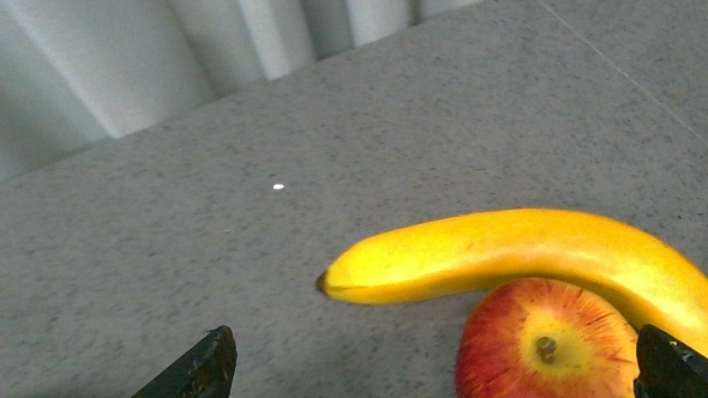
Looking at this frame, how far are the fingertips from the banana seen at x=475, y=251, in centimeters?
Approximately 12.8 cm.
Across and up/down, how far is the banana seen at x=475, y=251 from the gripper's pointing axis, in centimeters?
Right by 3.4 cm, then down by 4.9 cm.
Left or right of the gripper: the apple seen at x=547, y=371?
Right.
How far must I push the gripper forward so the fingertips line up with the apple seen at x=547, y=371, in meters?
Approximately 0.042 m.
